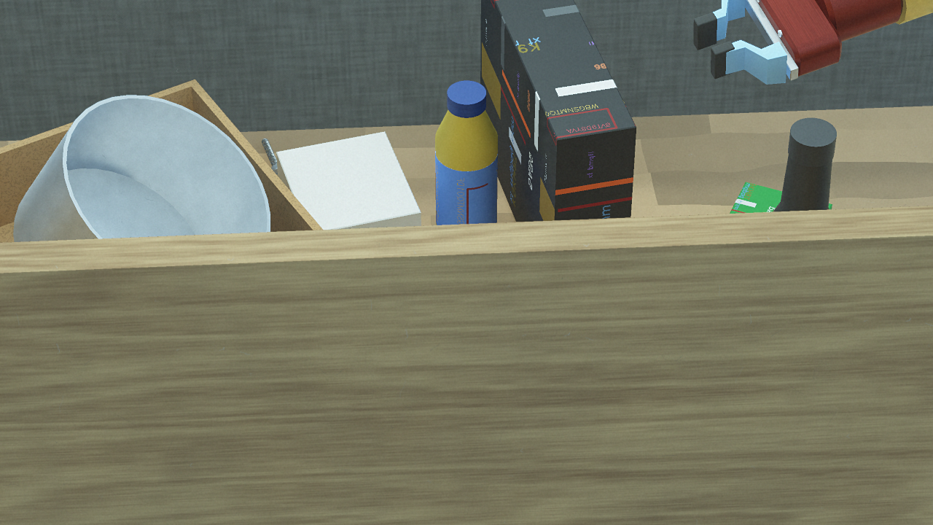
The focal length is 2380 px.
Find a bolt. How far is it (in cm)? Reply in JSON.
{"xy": [270, 154], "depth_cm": 198.5}
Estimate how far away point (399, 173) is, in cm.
190.4
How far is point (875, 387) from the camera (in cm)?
111.4
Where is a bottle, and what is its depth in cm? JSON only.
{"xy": [466, 159], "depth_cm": 184.0}
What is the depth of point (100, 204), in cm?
184.2
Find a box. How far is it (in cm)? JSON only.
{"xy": [555, 114], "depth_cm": 176.8}
